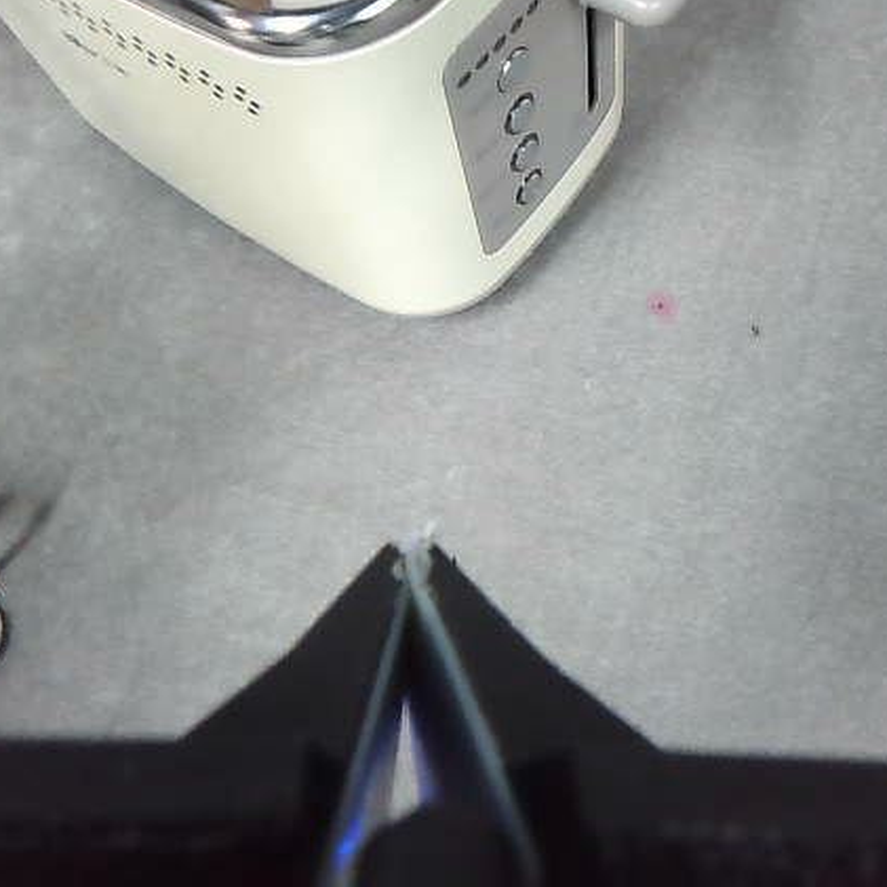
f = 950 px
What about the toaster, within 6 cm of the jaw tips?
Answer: no
